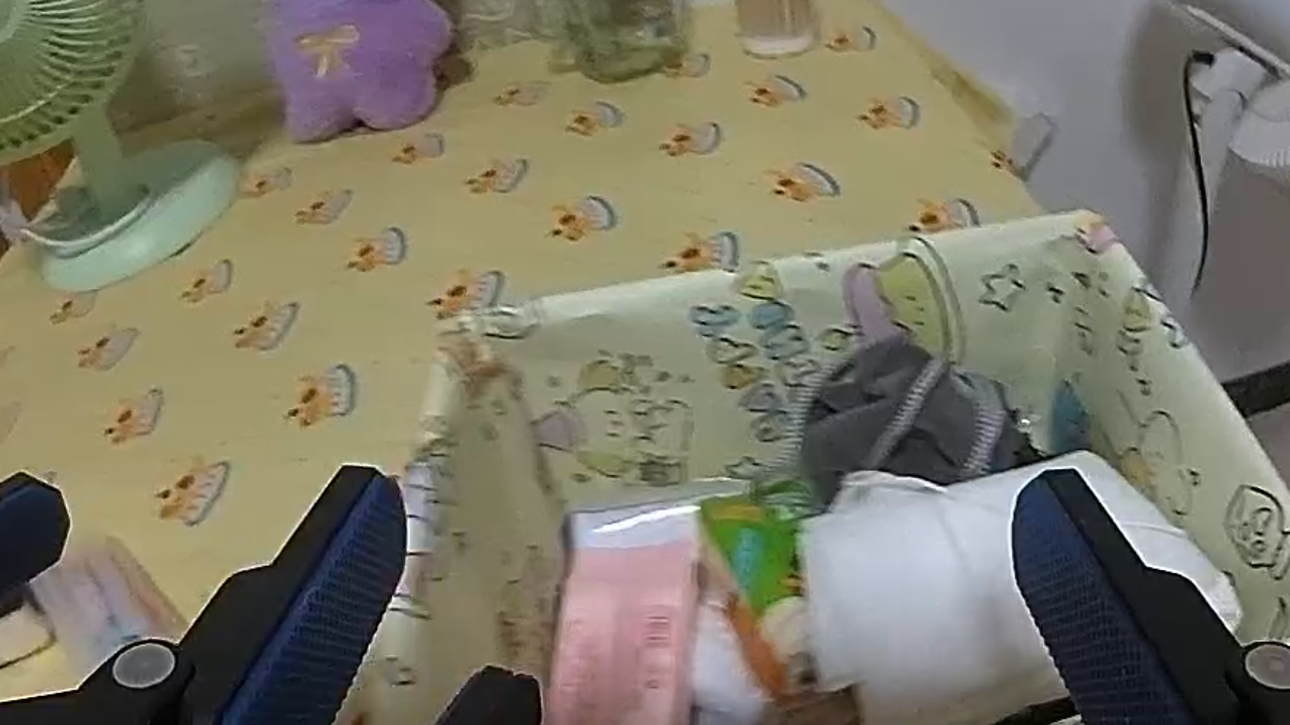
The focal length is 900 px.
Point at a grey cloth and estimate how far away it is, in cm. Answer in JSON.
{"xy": [904, 410], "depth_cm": 22.4}
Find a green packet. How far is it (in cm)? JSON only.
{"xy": [758, 541], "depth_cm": 24.2}
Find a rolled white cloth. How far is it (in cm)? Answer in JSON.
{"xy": [935, 614], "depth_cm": 17.5}
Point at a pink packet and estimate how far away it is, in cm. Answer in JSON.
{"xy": [628, 639], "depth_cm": 23.0}
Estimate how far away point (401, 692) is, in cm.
15.6
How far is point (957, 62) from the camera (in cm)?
76.3
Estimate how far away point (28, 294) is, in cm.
50.2
